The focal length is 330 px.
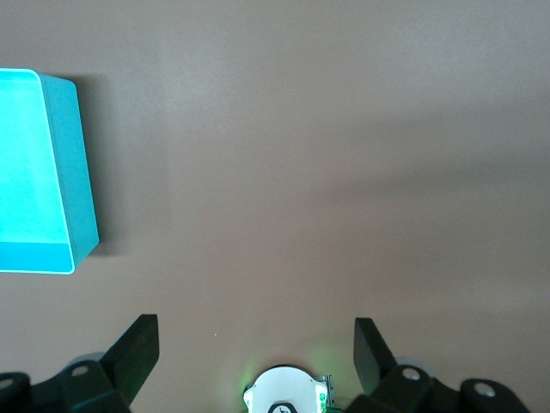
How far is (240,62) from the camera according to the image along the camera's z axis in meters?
0.55

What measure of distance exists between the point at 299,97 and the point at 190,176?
0.786 feet

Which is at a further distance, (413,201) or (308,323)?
(308,323)

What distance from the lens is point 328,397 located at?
2.488 ft

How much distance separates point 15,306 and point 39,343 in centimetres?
9.9

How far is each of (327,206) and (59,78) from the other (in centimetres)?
48.8

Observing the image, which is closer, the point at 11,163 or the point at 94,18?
the point at 94,18

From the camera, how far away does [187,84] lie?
56.0cm

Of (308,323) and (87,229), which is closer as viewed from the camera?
(87,229)

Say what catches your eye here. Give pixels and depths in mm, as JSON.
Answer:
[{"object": "bin", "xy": [76, 172], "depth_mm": 563}]

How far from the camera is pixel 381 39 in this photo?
53.4 cm

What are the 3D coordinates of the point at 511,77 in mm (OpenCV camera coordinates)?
(388, -221, 548)

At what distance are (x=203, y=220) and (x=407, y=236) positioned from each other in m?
0.39

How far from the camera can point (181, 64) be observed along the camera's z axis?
1.806 feet

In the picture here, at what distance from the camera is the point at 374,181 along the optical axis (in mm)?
605

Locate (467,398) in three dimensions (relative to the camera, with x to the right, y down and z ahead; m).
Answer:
(0.054, 0.053, 0.094)

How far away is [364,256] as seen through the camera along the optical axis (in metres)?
0.65

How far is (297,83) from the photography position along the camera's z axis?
55.6 centimetres
